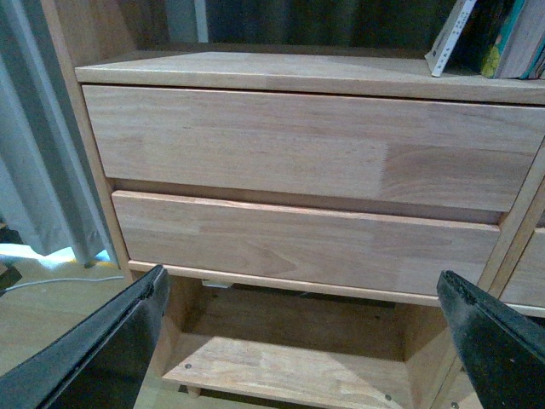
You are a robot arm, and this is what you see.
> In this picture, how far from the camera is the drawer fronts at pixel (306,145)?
Its depth is about 16.3 inches.
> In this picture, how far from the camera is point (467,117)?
Its depth is about 14.5 inches.
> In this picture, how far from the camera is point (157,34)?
Its depth is about 23.9 inches.
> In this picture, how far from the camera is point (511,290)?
Its depth is about 19.2 inches.
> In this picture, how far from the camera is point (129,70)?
Its depth is about 16.0 inches.
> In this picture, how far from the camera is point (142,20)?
Its depth is about 21.9 inches.
